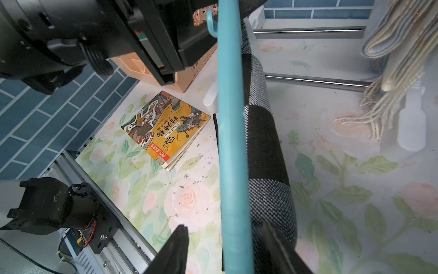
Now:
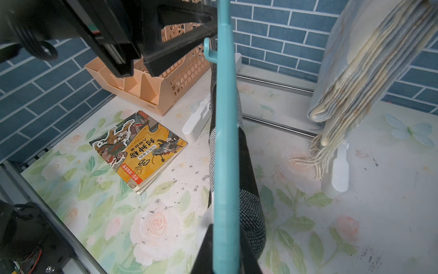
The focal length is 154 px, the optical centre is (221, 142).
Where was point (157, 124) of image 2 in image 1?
[178, 101]
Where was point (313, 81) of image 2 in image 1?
[363, 17]
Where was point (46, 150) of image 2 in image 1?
[90, 138]
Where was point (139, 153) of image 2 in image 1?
[164, 132]
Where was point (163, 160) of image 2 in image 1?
[188, 136]
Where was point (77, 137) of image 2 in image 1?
[112, 124]
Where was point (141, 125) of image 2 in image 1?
[164, 105]
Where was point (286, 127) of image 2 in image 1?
[328, 80]
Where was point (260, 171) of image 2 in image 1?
[295, 137]
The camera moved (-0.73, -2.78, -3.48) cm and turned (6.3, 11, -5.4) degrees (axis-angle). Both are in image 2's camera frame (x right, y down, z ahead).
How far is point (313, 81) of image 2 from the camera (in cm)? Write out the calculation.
In image 1: (363, 17)
Lens distortion: small, but non-square pixels can throw off triangulation
Depth by eye ≈ 57.3 cm
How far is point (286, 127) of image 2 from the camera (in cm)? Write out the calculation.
In image 1: (328, 80)
Lens distortion: small, but non-square pixels can throw off triangulation
Depth by eye ≈ 41.9 cm
